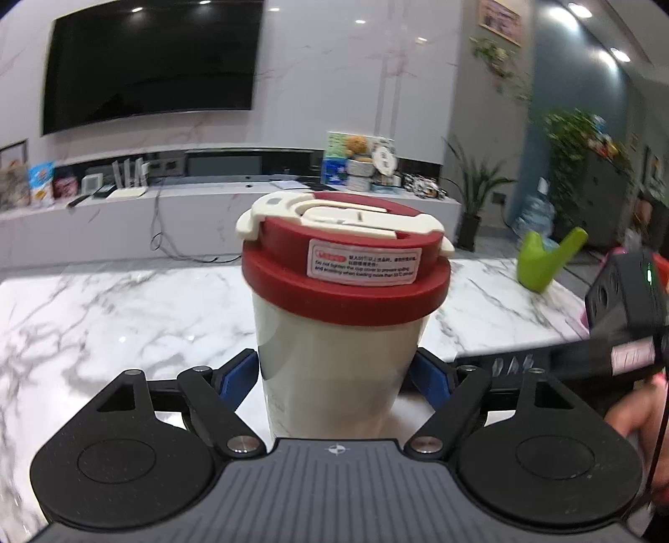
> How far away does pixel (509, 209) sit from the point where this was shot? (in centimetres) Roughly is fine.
Depth: 223cm.
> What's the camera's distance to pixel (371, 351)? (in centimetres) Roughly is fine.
Around 10cm.
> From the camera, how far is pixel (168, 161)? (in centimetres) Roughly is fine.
I'd say 144cm.
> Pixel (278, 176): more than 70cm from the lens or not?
yes
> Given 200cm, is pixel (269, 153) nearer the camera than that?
yes
